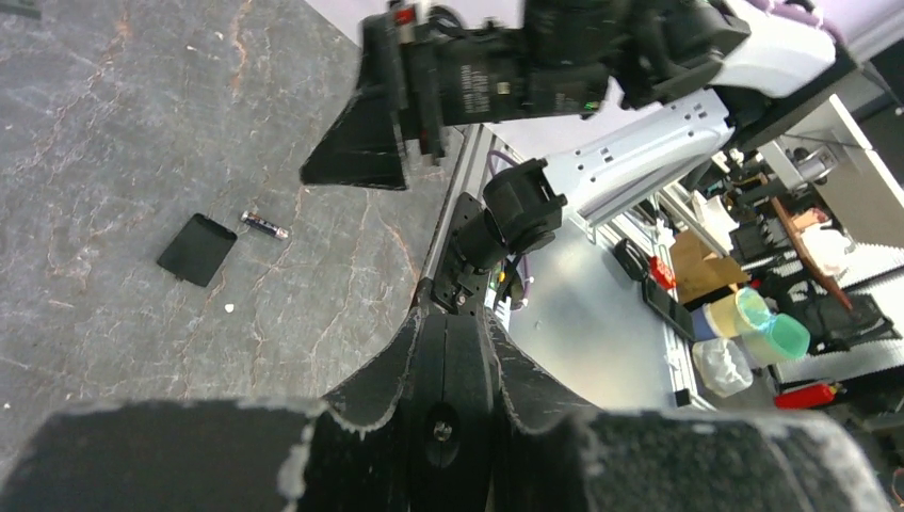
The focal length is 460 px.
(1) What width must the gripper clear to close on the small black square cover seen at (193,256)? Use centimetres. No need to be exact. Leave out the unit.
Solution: 4
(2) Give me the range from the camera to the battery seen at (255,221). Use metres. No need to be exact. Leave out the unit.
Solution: 0.41
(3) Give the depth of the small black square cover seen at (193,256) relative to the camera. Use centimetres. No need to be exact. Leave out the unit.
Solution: 36
